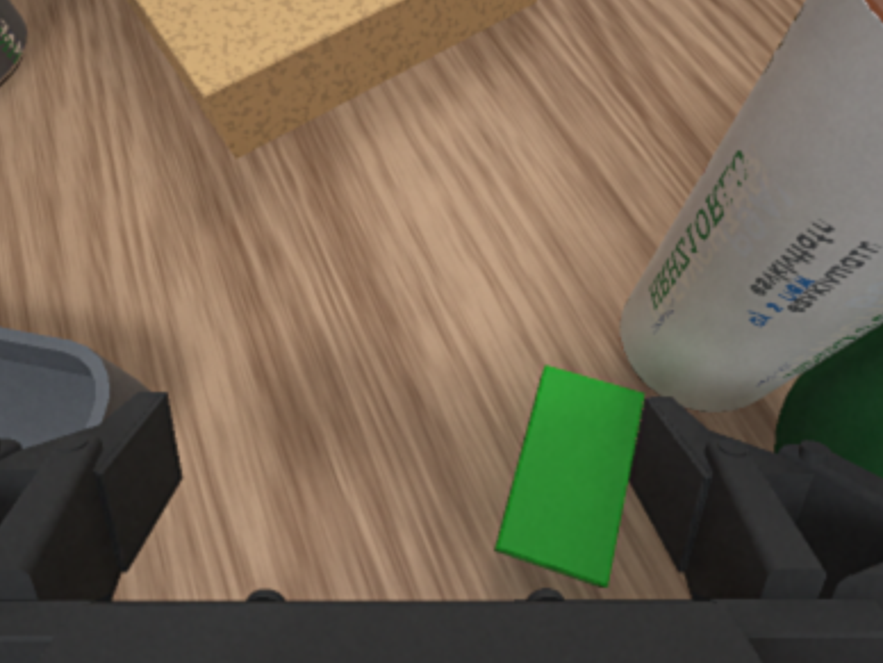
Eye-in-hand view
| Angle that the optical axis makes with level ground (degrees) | 66 |
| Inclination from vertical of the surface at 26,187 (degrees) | 90 |
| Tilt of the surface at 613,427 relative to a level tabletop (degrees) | 0 |
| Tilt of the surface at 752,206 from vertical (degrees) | 0 |
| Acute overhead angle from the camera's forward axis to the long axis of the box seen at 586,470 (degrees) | 21 |
